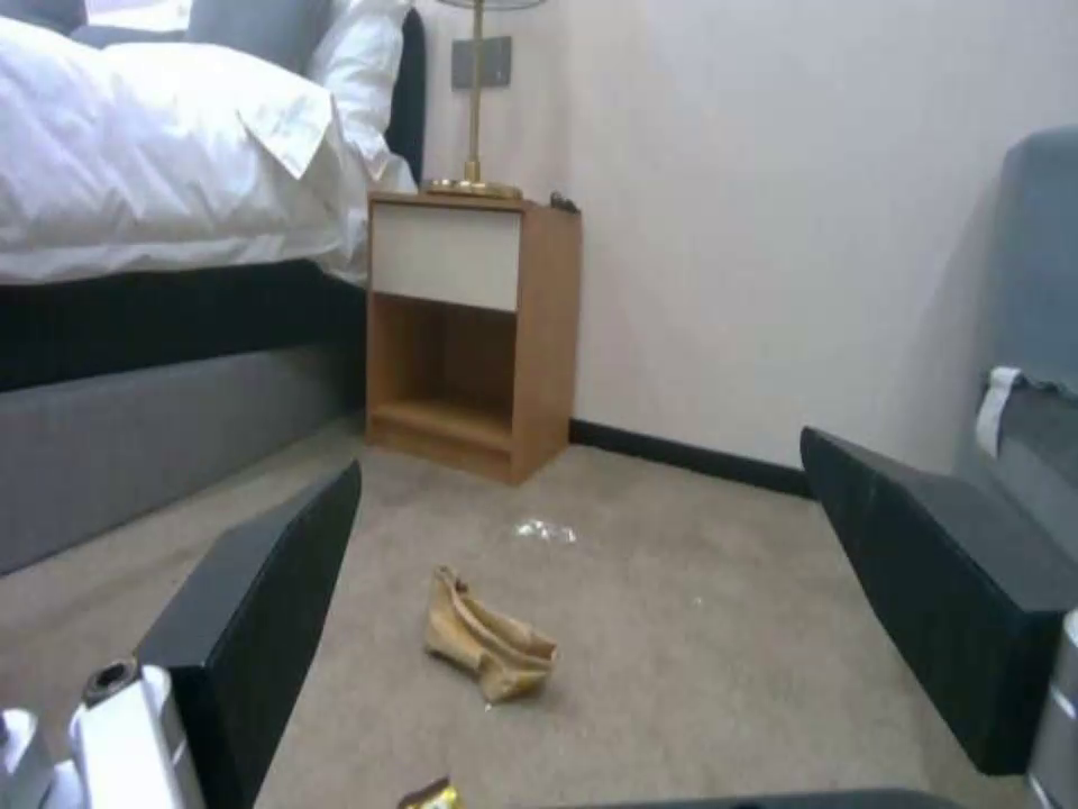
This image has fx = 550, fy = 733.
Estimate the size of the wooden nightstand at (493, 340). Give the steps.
Actual size ≈ 49.6 cm
Opposite edges: (368, 335), (577, 344)
Apparent size = √((577 − 368)² + (344 − 335)²) = 209 px
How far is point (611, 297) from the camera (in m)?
1.363
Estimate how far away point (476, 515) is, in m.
1.028
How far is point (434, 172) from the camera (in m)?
1.522
